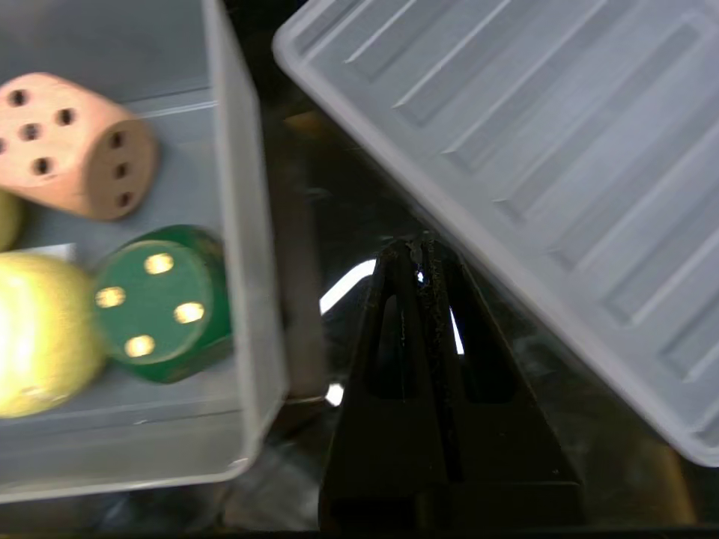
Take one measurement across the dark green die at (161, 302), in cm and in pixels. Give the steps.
Actual size ≈ 5.6 cm
Edge pixels: (151, 232), (173, 381)
Size in the image = sqrt((173 - 151)^2 + (381 - 232)^2) = 151 px
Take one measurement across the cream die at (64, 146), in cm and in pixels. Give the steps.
Actual size ≈ 4.8 cm
Edge pixels: (42, 203), (88, 90)
Size in the image = sqrt((88 - 42)^2 + (203 - 90)^2) = 122 px
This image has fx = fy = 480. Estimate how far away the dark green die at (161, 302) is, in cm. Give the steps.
Depth = focal length * actual size / size in the image = 480 * 5.6 / 151 = 17.8 cm
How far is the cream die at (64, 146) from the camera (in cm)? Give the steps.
Depth = focal length * actual size / size in the image = 480 * 4.8 / 122 = 18.9 cm
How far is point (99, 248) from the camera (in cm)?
23.1
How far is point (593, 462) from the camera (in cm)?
20.6
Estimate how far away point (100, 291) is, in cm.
17.5
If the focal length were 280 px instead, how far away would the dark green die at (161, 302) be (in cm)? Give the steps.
Depth = focal length * actual size / size in the image = 280 * 5.6 / 151 = 10.4 cm
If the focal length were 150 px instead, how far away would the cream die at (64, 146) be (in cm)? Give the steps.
Depth = focal length * actual size / size in the image = 150 * 4.8 / 122 = 5.9 cm
